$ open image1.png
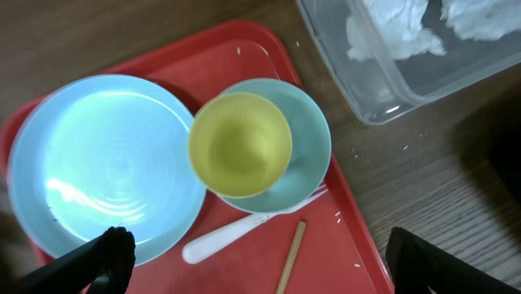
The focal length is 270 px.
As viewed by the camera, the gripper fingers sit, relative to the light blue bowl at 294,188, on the left.
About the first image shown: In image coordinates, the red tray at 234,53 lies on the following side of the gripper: left.
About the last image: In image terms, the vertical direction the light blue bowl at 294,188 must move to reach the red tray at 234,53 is up.
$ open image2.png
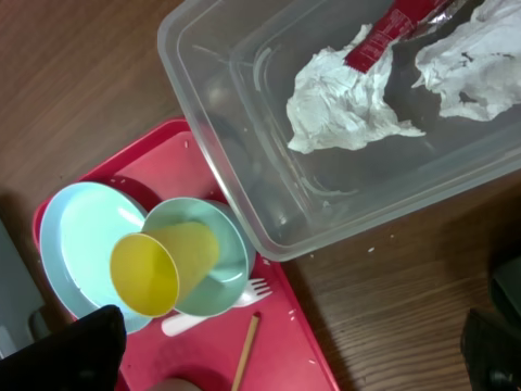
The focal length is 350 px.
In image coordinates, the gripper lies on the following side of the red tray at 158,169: right.
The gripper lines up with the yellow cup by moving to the left.
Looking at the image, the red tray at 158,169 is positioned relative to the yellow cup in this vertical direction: up.
